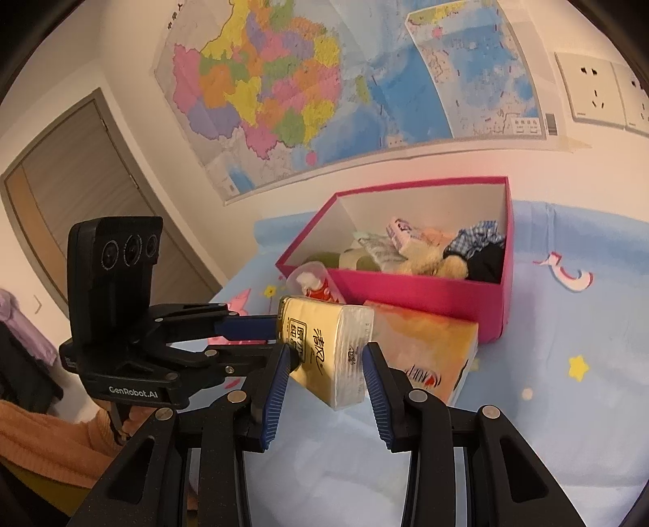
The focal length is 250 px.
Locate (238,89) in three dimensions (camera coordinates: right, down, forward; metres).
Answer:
(-0.189, -0.416, 0.388)

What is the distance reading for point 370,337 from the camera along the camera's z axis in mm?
122

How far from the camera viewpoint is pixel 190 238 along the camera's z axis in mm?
1361

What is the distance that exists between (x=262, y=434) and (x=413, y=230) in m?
0.291

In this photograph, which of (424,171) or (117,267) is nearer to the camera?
(117,267)

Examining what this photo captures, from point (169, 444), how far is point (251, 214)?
2.547 ft

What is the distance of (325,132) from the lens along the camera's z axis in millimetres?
375

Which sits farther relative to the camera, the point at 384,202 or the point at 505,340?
the point at 384,202

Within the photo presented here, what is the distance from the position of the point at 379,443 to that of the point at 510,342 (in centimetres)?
16.1

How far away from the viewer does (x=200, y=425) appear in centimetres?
6.6

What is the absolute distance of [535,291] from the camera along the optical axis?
214 millimetres

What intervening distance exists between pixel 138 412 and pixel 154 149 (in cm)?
128.8

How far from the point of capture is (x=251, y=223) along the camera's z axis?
0.797 meters

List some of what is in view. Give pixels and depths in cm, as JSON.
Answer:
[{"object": "orange tissue pack", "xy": [426, 349], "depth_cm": 18.5}, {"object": "capped bottle", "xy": [316, 286], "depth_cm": 22.8}, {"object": "pink box", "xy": [406, 292], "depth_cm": 21.8}]

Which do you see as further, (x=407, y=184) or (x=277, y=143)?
(x=277, y=143)

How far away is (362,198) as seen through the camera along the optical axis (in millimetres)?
384

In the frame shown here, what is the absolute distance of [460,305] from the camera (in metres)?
0.188

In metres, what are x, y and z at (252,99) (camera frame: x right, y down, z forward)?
(-0.154, -0.381, 0.395)
